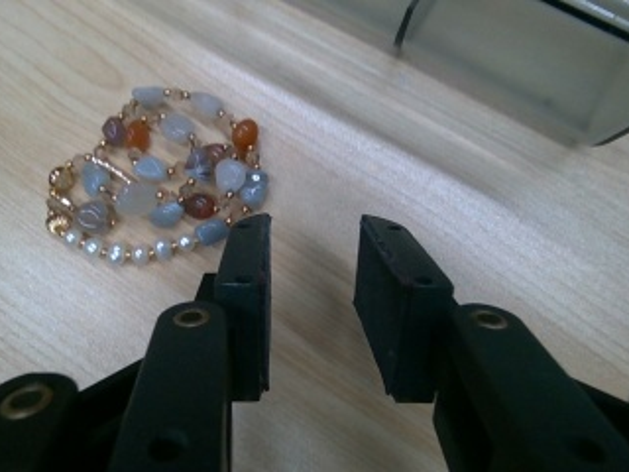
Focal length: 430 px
estimated 3D distance, the surface at column 401, row 54 to the surface at column 0, row 307 (millimetres) ... 142
the surface at column 386, row 431 distance from lens (millimetres) ... 114
distance between the surface at column 590, row 305 and the surface at column 16, row 172 (millimetres) ... 171
camera-to-surface at column 16, row 172 distance (millimetres) ... 123
the surface at column 0, row 307 z distance from camera (millimetres) ... 115
